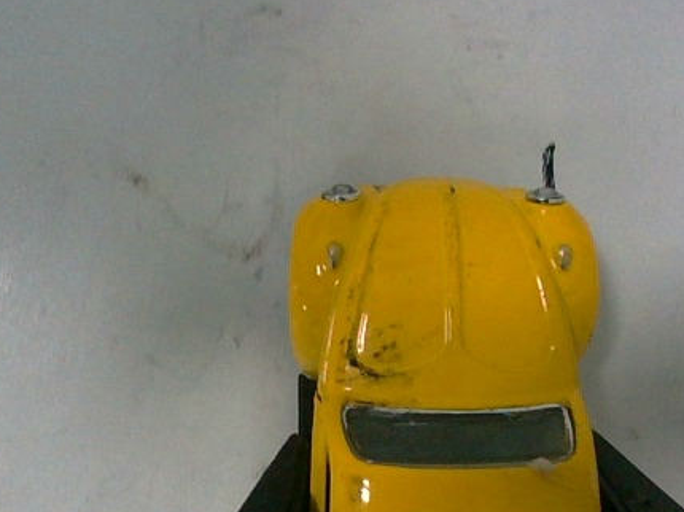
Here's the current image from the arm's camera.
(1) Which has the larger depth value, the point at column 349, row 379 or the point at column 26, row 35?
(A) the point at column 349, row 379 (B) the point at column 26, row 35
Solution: (B)
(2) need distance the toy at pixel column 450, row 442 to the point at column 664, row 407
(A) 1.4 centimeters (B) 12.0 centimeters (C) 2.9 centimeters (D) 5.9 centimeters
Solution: (D)
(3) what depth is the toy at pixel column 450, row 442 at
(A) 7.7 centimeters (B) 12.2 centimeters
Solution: (A)
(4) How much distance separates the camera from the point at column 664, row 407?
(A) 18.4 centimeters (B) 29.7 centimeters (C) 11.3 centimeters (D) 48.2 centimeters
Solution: (C)
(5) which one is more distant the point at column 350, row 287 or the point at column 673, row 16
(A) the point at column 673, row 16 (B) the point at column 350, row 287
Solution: (A)
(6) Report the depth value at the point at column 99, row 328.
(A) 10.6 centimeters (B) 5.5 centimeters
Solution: (A)
